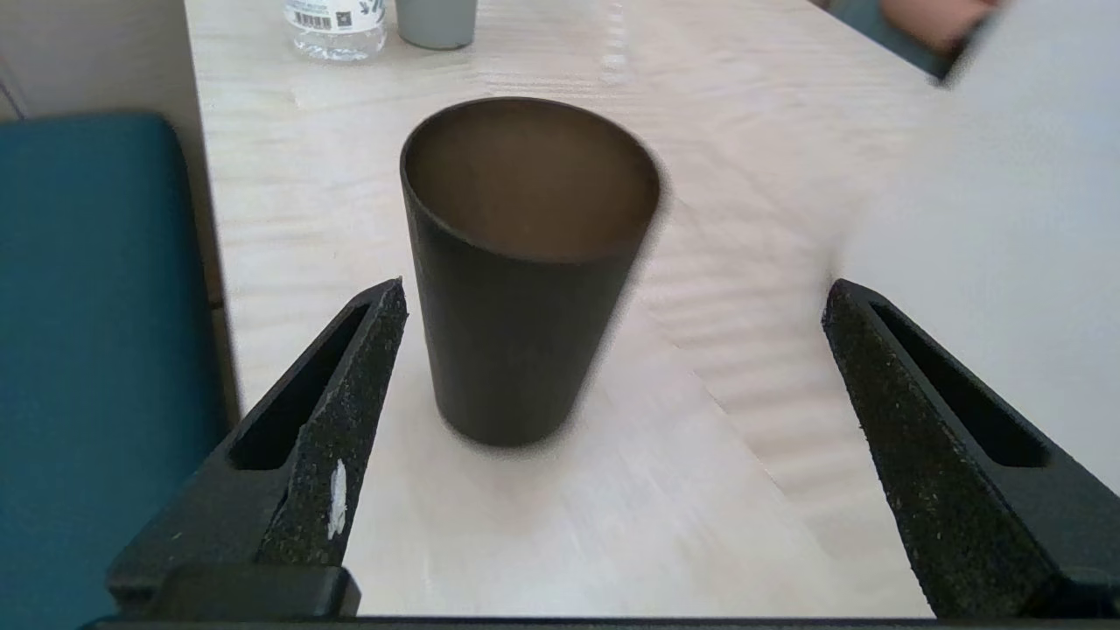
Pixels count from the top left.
How long is the dark tapered cup at (530, 180) at its longest point? Round it. 5 inches
